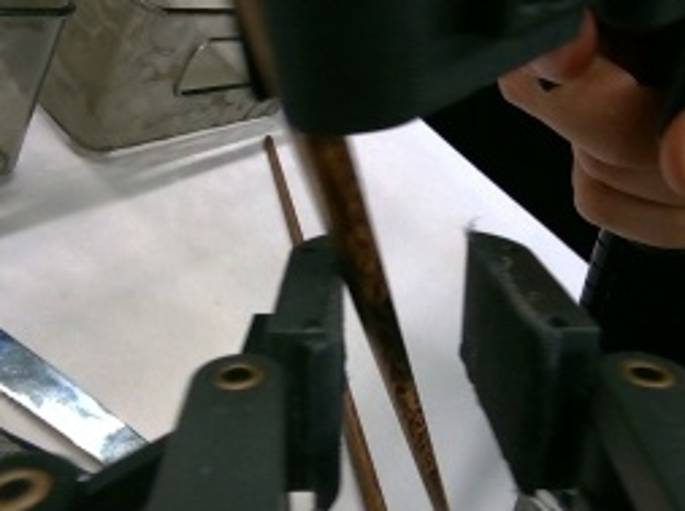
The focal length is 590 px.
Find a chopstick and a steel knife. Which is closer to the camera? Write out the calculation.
Chopstick: pixel (356, 436), depth ≈ 23.6 cm
Steel knife: pixel (20, 374), depth ≈ 17.8 cm
Comparison: 17.8 < 23.6
Answer: steel knife
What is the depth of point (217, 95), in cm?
29.6
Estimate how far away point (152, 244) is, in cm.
24.5
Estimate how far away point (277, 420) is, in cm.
7.6
